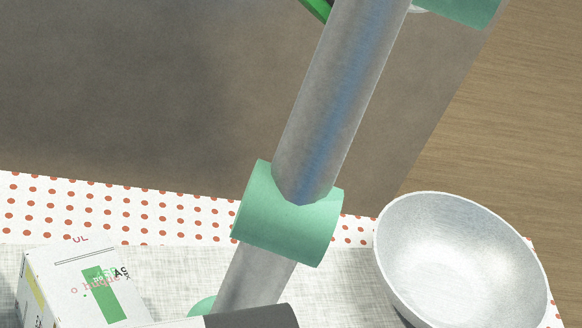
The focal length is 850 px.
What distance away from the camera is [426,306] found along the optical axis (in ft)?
2.58

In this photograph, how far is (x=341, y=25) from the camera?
0.50 meters

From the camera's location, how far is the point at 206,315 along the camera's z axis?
1.269 feet

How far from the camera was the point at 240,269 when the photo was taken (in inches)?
23.19

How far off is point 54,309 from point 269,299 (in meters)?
0.15

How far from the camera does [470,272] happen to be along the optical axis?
833 mm

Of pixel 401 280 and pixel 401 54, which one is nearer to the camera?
pixel 401 280

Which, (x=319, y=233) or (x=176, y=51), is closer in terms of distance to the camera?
(x=319, y=233)

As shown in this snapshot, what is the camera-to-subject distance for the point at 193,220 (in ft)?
2.55

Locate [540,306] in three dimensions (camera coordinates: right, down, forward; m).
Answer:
(0.229, 0.130, 0.778)

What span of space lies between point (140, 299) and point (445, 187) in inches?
54.08

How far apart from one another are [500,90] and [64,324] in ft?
6.05

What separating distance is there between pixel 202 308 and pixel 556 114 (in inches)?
70.34

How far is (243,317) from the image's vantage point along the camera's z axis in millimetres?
377

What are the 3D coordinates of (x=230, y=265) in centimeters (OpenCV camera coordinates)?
(-4.3, 7.2, 60.3)

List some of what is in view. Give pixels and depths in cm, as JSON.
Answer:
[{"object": "bowl", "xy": [457, 265], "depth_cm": 83.5}]

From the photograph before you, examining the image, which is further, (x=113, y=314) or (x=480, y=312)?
(x=480, y=312)

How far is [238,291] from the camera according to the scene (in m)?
0.60
